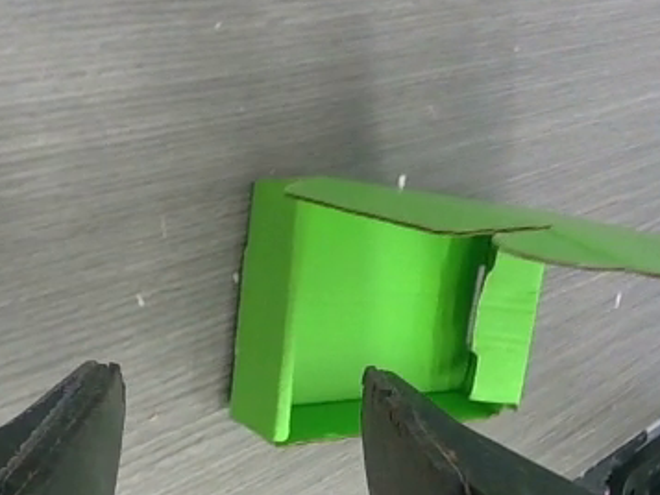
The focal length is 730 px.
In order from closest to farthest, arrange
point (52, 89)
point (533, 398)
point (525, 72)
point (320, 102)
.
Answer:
point (52, 89), point (320, 102), point (525, 72), point (533, 398)

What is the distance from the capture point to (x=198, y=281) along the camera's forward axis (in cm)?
22.6

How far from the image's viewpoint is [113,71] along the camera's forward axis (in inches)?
7.79

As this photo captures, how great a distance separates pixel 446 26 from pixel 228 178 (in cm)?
11.0

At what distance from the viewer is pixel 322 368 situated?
0.866 ft

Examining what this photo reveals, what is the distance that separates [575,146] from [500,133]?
0.058 meters

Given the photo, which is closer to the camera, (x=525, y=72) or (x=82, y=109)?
(x=82, y=109)

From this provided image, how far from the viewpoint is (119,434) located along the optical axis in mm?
142

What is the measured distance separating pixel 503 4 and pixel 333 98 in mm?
96

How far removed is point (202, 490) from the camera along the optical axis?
24.0cm

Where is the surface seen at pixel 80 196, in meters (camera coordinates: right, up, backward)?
(-0.069, 0.014, -0.196)

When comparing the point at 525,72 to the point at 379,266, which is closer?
the point at 379,266

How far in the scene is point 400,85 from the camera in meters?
0.271

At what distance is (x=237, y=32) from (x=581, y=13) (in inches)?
7.21

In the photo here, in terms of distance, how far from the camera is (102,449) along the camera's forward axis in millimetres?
124

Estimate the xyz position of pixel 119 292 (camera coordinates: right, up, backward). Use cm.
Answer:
(-6.2, -1.3, -20.8)

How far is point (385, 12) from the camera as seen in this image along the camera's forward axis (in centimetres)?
26.1

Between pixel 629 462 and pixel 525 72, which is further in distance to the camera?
pixel 629 462

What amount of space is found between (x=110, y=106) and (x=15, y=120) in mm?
27

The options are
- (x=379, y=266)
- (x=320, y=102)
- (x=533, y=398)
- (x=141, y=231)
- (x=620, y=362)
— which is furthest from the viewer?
(x=620, y=362)

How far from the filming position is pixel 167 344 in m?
0.222

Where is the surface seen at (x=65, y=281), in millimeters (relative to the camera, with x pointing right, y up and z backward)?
(-74, -10, -197)

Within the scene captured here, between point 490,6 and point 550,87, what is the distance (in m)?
0.054
